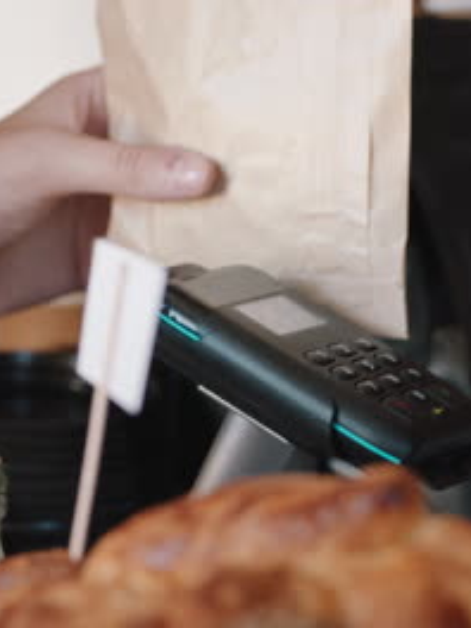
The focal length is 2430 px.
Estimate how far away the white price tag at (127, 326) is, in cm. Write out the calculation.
Edge pixels: (132, 249), (107, 398)
Physical span ≈ 5.4 cm
Span in pixels = sqrt((132 - 107)^2 + (398 - 249)^2) = 151 px
Depth = focal length * physical span / span in pixels = 2430 * 5.4 / 151 = 86.9 cm
